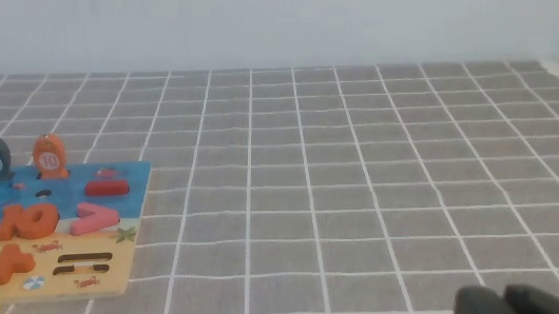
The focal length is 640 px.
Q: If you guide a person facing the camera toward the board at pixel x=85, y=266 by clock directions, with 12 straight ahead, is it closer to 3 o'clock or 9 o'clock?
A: 3 o'clock
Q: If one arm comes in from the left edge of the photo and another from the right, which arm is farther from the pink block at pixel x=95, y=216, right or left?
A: right
